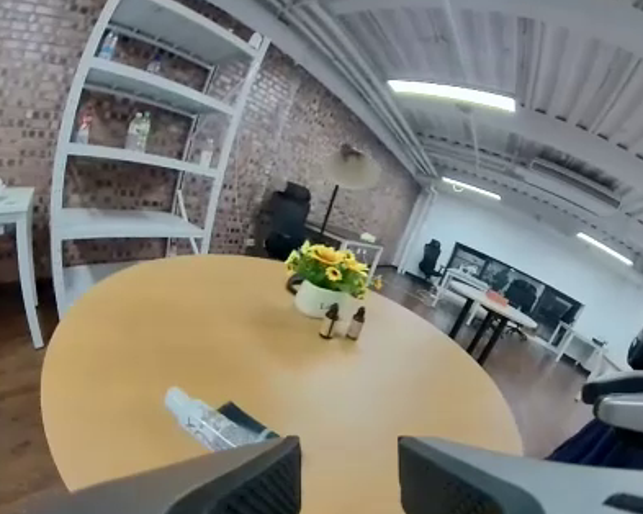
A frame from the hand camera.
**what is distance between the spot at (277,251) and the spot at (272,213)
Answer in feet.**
The distance is about 1.4 feet.

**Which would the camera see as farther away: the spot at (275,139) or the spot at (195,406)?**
The spot at (275,139), I'd say.

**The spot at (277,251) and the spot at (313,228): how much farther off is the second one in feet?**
2.2 feet, approximately.

